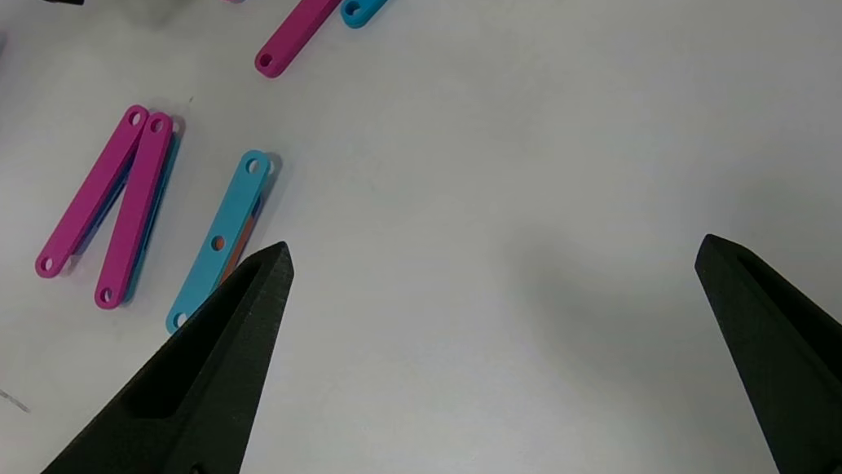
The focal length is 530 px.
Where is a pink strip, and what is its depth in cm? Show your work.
Position in the image: (147, 168)
Endpoints: (106, 308), (163, 113)
Size in pixels = √((163 - 106)² + (308 - 113)²) = 203 px
Actual size ≈ 12.9 cm
Depth = focal length · actual size / size in pixels = 530 · 12.9 / 203 = 33.7 cm
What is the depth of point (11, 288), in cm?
36.5
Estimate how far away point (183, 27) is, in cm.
36.2
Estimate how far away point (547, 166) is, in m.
0.277
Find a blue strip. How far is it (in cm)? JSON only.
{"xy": [241, 199], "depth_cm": 31.0}
